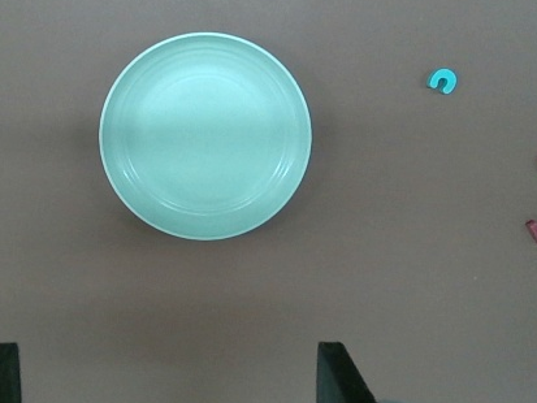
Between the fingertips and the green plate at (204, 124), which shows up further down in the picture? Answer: the fingertips
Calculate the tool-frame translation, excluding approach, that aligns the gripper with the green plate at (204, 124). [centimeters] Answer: 1.3cm right, 7.1cm up
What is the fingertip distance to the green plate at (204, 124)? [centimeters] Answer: 33.8cm
